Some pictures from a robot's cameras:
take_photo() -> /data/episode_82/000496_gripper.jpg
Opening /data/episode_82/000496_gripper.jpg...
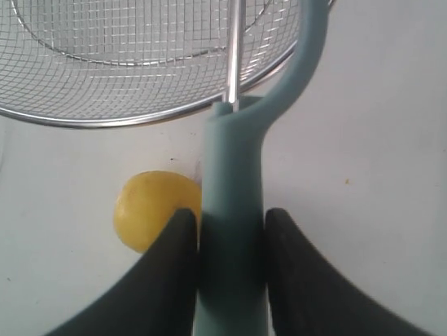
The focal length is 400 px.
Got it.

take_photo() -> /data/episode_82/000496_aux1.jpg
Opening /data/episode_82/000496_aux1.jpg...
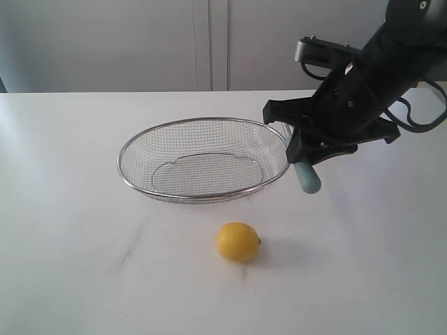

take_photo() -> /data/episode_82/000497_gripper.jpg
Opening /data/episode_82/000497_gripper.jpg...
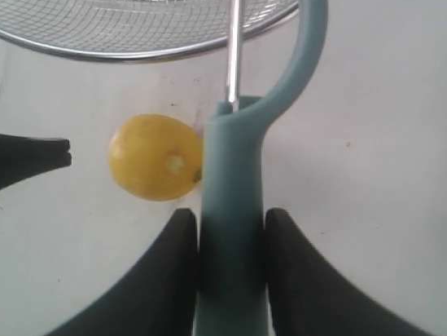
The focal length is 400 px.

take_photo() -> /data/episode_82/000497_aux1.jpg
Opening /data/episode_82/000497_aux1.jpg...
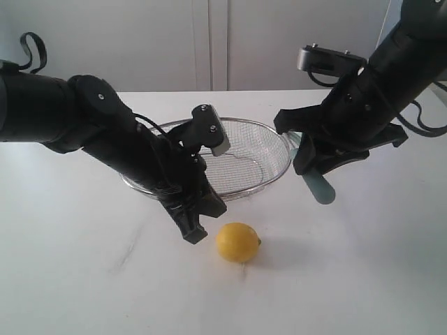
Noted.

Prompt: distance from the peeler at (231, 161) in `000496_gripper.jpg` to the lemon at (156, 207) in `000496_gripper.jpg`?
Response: About 6.1 inches, straight-line.

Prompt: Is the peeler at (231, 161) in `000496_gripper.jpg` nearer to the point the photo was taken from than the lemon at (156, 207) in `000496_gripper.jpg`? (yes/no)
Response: Yes.

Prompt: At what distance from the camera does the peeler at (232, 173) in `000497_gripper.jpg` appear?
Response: I'd say 4.3 inches.

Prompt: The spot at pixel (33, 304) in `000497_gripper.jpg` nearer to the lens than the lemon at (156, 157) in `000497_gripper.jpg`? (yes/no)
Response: No.

